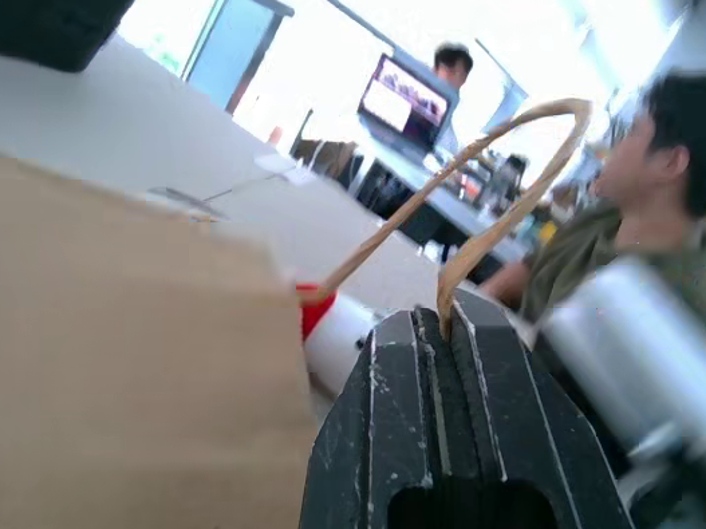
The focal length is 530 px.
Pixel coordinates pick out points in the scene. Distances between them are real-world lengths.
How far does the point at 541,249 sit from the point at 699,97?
1.315 ft

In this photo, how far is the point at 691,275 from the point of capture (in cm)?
77.6

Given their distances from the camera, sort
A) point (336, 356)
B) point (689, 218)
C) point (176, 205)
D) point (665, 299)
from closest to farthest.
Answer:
1. point (665, 299)
2. point (336, 356)
3. point (176, 205)
4. point (689, 218)

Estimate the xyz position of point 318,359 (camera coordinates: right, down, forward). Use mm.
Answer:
(-20, 55, 307)

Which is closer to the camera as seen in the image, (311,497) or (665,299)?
(311,497)

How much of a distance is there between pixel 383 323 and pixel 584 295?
3.24 inches

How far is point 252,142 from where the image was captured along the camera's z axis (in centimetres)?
65.2

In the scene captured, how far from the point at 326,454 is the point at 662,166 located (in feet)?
3.154

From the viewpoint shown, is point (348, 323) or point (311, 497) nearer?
point (311, 497)

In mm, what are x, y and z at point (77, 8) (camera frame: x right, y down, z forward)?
(-224, -208, 452)

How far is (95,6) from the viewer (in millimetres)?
462

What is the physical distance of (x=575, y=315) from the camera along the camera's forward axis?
138 mm

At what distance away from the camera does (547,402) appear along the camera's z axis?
6.3 cm

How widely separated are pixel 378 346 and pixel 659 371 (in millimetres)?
81

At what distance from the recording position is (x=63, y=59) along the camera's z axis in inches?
19.09

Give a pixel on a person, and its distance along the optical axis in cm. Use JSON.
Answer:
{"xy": [663, 166], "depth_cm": 85.1}

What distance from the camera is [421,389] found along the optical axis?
66mm

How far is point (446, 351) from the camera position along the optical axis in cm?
7.8
